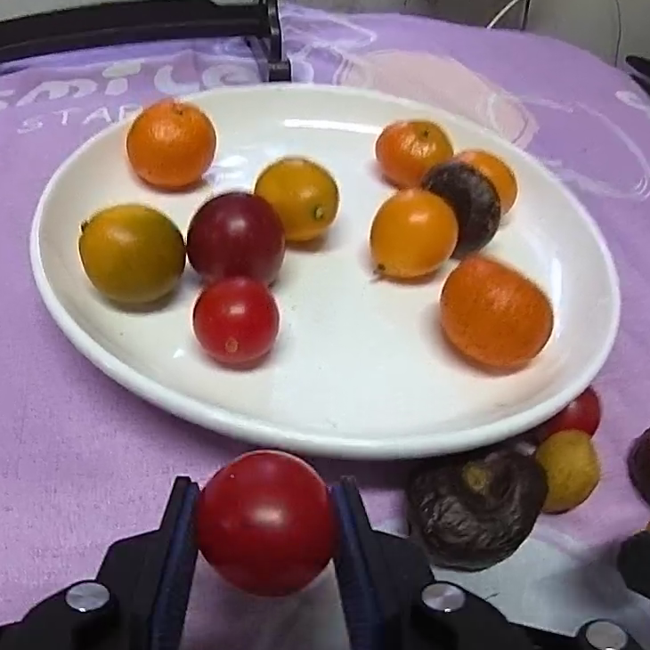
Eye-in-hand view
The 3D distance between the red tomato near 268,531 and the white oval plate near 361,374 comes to 10.3 centimeters.
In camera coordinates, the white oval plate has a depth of 19.5 centimeters.
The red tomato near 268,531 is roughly 3.0 centimeters across.
